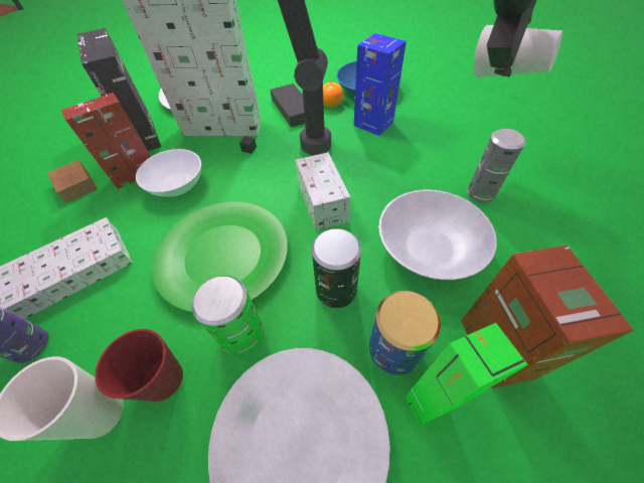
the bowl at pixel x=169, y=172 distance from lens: 69 cm
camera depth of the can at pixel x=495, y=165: 54 cm
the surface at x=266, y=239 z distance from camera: 57 cm
